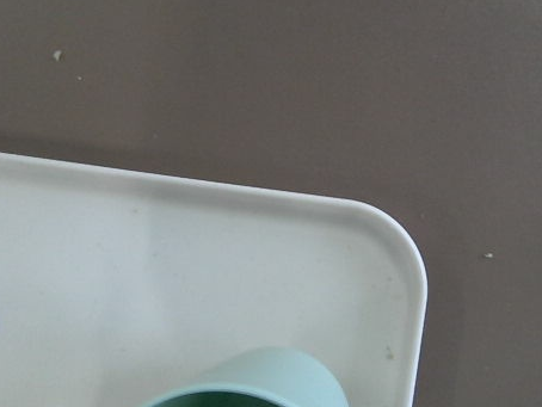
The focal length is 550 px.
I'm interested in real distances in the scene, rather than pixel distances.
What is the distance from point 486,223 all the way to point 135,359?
0.528 feet

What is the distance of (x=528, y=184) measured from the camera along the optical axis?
210 mm

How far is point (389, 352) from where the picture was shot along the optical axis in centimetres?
22.1

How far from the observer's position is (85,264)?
25.3 cm

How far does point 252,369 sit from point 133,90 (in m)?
0.131

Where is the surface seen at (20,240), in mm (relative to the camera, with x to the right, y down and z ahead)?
(-113, 17, 261)

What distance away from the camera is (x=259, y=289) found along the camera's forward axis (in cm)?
23.4

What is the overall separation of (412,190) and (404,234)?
0.068 feet

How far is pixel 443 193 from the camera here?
21.8cm

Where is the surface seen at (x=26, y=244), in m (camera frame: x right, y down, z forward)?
(-0.110, 0.018, 0.260)

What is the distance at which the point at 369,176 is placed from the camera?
0.225 meters

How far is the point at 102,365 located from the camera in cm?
25.2

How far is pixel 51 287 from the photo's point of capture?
25.8cm

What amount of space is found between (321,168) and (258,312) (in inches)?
2.60

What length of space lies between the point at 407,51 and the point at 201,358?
15.5cm

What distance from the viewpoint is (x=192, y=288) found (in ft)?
0.793

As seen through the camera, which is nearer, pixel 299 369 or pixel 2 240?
pixel 299 369

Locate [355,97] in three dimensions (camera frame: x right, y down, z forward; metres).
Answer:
(0.035, -0.044, 0.226)

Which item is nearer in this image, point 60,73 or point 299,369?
point 299,369

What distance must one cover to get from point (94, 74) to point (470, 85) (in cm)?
16.3

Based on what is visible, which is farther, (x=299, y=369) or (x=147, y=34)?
(x=147, y=34)
